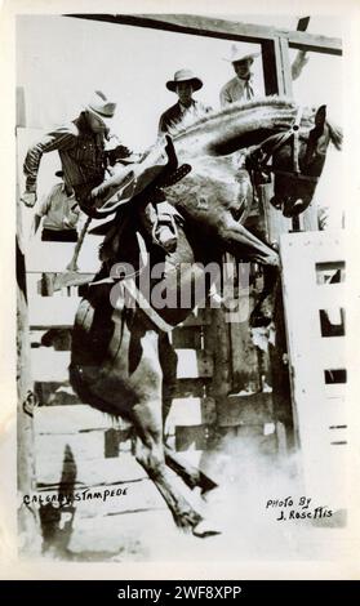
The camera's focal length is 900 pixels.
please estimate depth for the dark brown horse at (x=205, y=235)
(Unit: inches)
191.1 in

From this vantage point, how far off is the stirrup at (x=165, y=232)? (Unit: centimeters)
484.4 cm

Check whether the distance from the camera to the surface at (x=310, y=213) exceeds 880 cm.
no

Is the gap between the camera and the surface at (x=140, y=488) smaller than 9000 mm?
yes

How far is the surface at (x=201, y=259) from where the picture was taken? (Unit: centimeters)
484.4 cm

